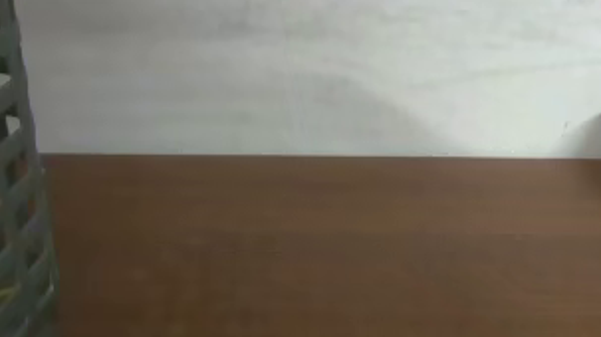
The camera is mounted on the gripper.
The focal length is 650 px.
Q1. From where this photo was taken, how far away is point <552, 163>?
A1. 58.6 centimeters

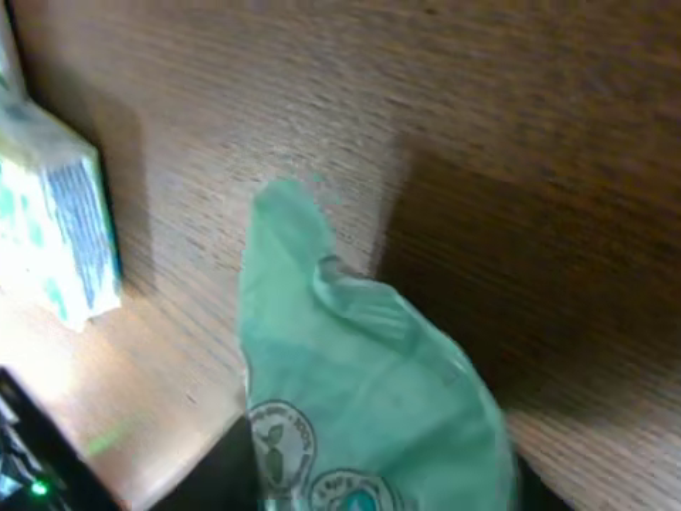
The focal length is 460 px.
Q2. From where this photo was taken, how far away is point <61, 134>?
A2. 16.8 centimeters

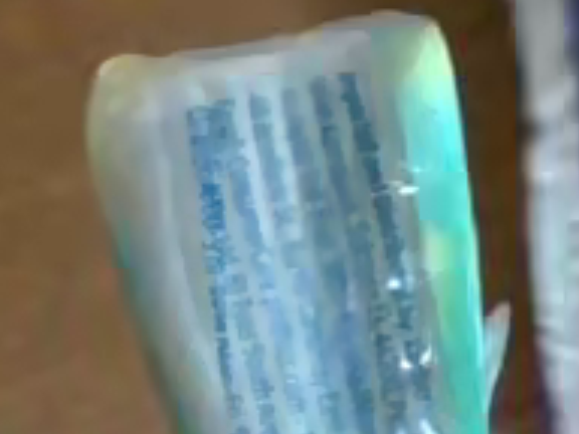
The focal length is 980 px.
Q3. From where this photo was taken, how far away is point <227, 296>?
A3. 7.0 centimeters

